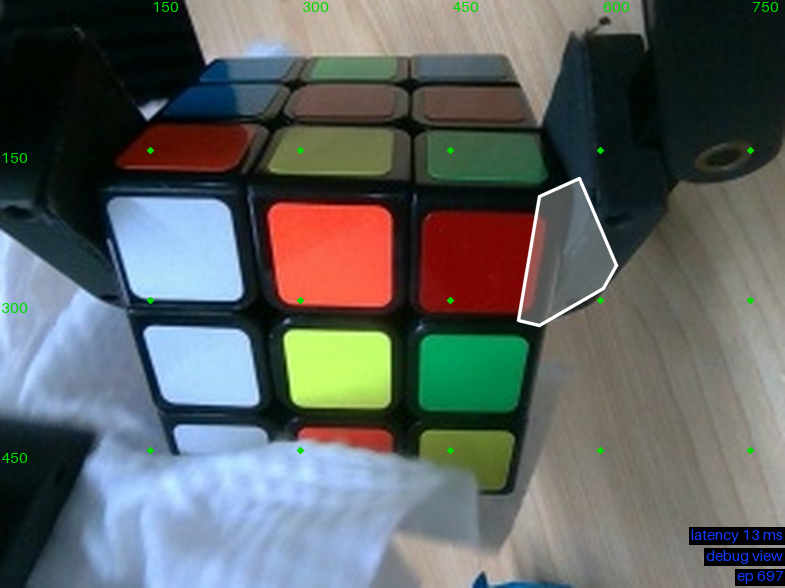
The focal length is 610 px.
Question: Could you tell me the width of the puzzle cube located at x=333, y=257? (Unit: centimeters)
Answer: 4.9

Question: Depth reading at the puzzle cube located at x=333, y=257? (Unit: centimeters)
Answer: 6.7

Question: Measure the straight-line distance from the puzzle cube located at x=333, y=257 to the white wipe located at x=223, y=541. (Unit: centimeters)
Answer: 4.9

